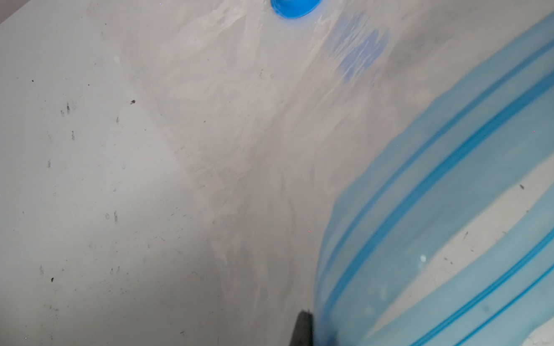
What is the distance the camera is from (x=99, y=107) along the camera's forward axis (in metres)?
0.333

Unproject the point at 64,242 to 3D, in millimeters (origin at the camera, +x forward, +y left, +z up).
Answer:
(309, 206, -63)

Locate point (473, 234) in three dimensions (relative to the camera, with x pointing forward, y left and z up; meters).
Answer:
(0.160, -0.121, -0.036)

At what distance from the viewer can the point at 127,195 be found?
287mm

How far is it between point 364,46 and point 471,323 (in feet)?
0.628

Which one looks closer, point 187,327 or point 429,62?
point 429,62

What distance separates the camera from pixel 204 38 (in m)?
0.290

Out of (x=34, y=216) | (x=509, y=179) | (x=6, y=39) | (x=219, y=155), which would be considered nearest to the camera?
(x=509, y=179)

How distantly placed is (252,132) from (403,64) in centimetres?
12.9

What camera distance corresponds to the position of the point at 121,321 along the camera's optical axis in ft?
0.850

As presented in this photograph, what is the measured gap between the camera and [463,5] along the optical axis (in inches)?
7.40

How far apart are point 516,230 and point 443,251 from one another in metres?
0.043

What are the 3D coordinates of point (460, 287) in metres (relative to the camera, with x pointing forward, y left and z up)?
(0.158, -0.110, -0.064)

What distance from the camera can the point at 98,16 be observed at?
37.4 cm

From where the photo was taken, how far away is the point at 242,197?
0.233 meters

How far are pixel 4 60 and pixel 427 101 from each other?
553 mm

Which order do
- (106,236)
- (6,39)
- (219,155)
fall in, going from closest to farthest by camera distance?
(219,155) < (106,236) < (6,39)

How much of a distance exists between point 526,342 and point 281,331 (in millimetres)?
145

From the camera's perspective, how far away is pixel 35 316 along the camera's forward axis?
0.303m

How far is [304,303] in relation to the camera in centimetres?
19.6

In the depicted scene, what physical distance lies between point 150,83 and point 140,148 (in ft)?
0.215

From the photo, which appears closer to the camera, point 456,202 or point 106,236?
point 456,202

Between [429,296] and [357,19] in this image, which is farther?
[357,19]
